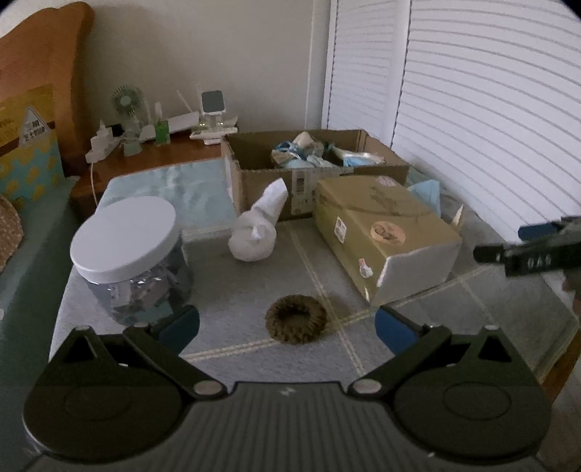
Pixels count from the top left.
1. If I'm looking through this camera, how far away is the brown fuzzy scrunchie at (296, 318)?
21.0 centimetres.
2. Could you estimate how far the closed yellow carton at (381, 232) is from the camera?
20.5 centimetres.
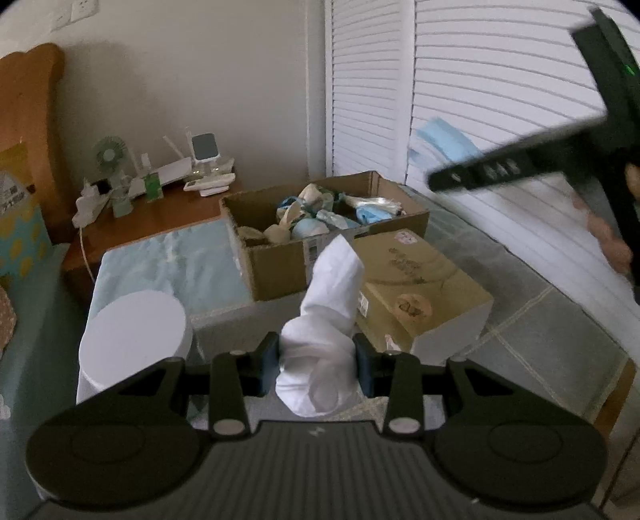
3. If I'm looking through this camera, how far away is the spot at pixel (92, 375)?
15.4 centimetres.
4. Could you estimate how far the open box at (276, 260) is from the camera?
28.5 centimetres.
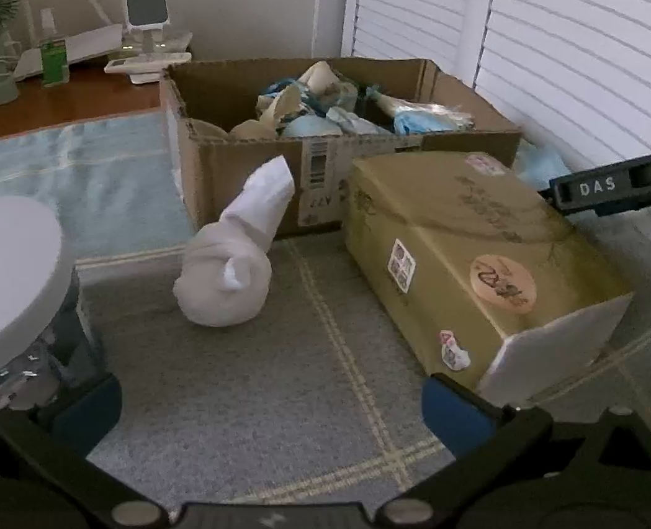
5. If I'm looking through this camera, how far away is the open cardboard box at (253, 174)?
23.3 centimetres.
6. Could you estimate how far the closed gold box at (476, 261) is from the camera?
18.1 centimetres.
